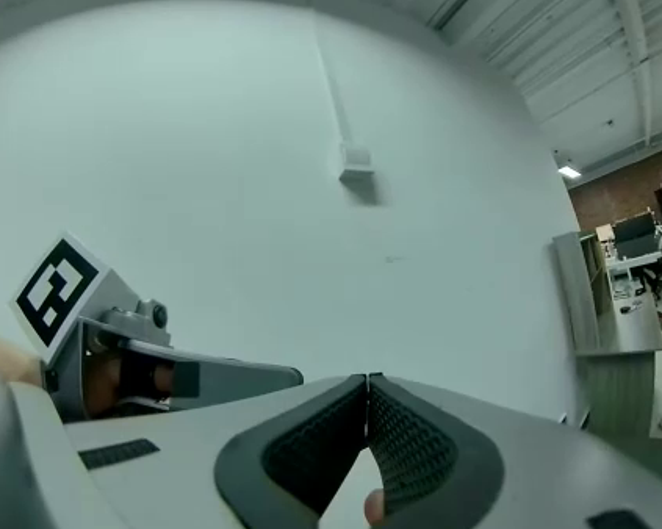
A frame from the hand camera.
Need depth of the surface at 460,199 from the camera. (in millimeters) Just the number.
716
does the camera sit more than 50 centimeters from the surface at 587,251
yes
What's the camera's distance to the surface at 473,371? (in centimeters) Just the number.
60.1
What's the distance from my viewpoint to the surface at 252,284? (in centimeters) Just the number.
46.7
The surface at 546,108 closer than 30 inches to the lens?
no
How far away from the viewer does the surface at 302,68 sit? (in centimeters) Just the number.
60.9
